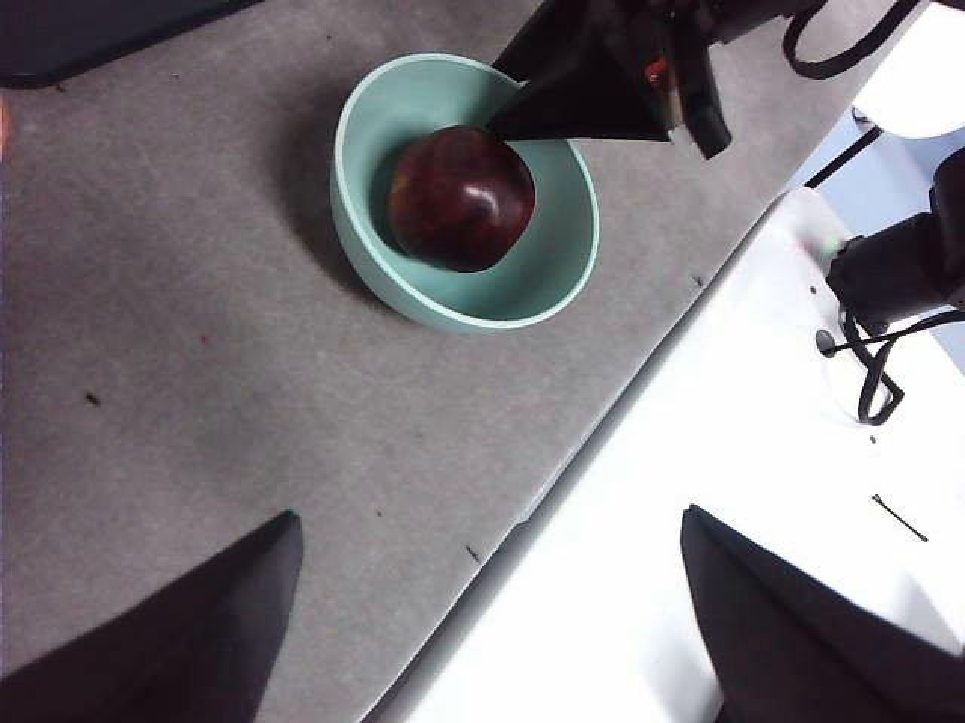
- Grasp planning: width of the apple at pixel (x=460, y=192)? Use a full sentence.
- From the image, the width of the apple at pixel (x=460, y=192) is estimated at 5.9 centimeters.
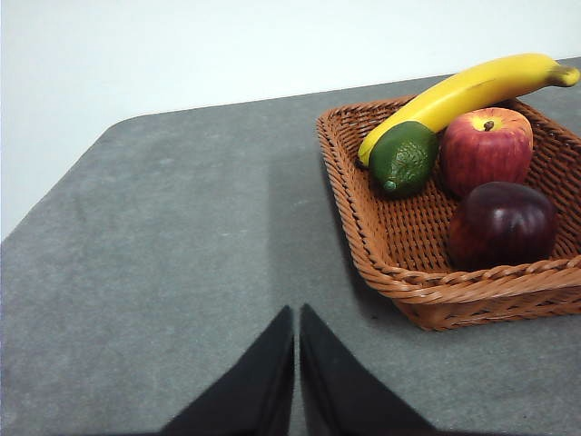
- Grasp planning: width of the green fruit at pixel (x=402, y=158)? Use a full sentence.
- From the image, the width of the green fruit at pixel (x=402, y=158) is estimated at 5.3 centimeters.
